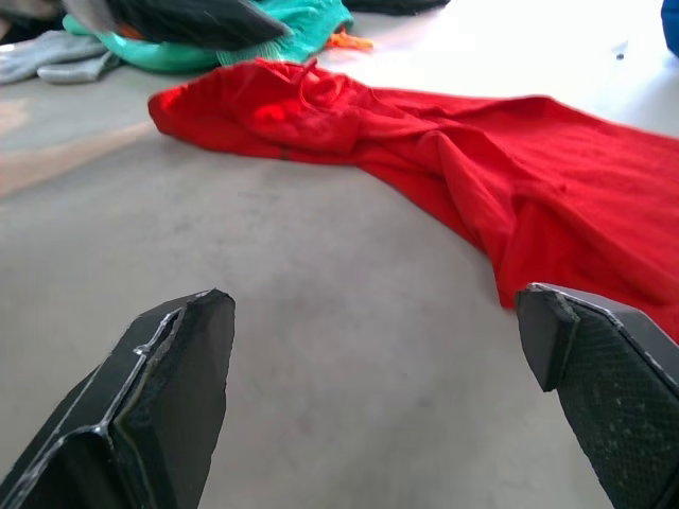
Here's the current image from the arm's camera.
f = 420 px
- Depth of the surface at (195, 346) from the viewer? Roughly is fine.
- 7 cm
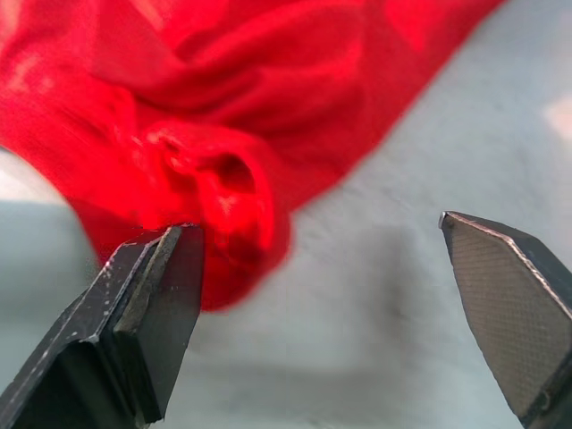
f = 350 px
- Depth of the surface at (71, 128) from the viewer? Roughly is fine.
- 9 cm
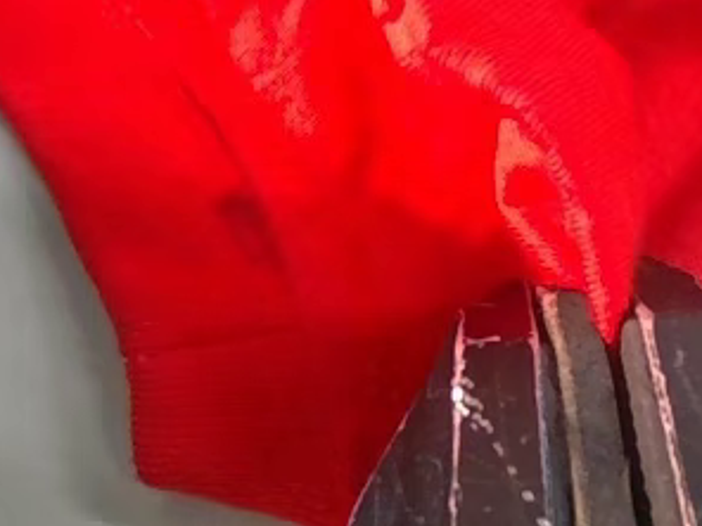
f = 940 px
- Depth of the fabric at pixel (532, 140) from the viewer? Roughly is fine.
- 8 cm
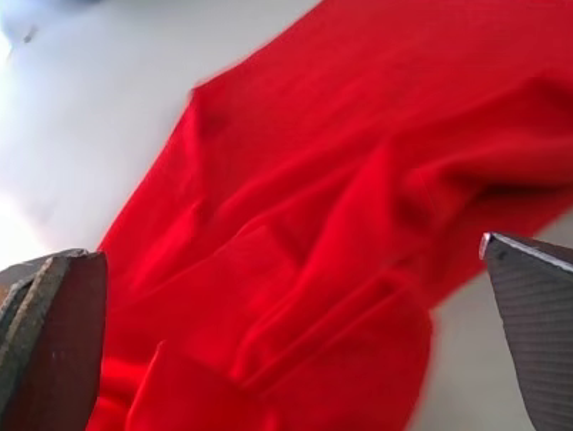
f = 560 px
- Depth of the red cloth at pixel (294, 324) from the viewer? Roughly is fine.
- 15 cm
